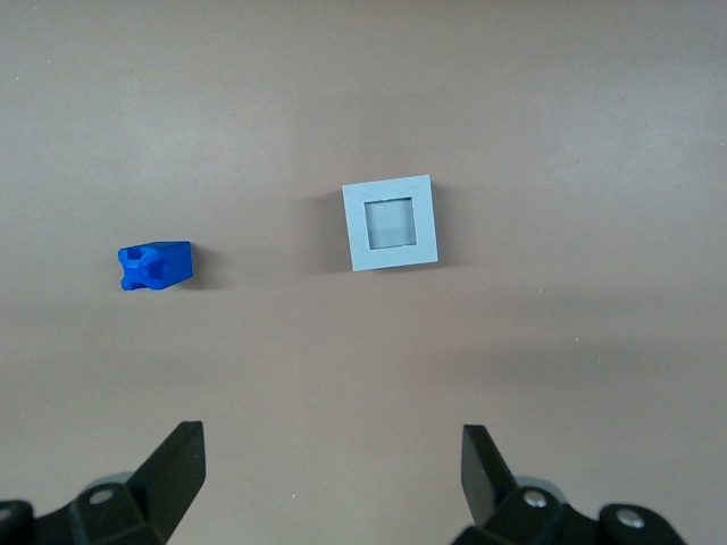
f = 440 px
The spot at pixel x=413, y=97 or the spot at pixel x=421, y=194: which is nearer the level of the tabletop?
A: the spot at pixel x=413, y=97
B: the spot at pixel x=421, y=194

A

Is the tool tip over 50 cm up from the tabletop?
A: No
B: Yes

A

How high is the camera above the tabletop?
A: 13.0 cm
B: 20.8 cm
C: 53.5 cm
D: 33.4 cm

C

